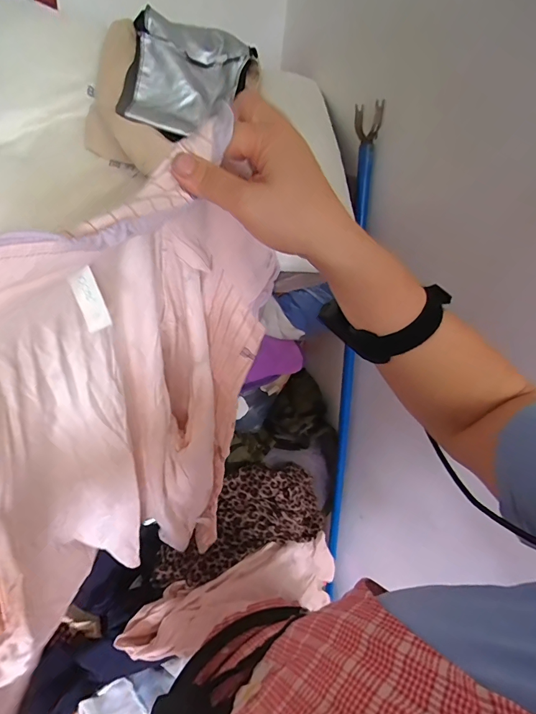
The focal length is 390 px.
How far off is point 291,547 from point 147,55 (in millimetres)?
871

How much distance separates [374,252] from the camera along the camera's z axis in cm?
28.4

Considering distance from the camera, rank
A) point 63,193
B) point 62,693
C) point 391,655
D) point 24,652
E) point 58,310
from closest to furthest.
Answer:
point 391,655, point 58,310, point 24,652, point 63,193, point 62,693

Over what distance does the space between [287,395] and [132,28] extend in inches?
27.82

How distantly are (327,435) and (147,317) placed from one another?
648 mm

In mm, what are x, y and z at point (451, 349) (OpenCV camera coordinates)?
(152, -6, 327)

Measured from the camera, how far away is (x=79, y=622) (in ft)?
2.661

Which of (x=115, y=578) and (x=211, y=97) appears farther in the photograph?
(x=115, y=578)

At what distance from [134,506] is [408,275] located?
1.524ft

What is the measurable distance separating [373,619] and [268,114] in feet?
1.119

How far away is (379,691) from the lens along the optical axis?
20.0 cm

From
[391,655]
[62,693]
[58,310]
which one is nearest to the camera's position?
[391,655]

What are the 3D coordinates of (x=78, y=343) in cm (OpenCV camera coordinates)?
(-14.2, -0.9, 28.3)

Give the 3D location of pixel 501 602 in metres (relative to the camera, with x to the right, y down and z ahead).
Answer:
(0.131, 0.139, 0.218)

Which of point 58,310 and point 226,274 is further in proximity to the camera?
point 226,274

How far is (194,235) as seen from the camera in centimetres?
33.5

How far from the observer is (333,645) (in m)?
0.240

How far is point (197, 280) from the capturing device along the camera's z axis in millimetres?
360

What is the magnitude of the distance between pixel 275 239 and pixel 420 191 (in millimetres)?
556

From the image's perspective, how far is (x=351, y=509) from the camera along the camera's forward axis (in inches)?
35.33

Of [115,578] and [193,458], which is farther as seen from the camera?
[115,578]

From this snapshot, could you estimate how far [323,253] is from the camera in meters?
0.273

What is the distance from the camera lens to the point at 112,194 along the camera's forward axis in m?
0.578
